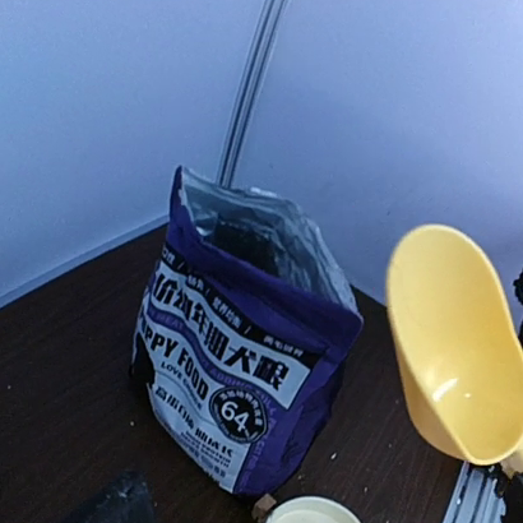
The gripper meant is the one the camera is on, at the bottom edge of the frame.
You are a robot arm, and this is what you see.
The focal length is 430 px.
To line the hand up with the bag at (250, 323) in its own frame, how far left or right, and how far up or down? left 6.3 centimetres and down 8.6 centimetres
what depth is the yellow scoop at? ~17.8 centimetres
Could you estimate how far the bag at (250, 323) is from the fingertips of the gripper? ~25.7 centimetres
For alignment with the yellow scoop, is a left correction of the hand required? no
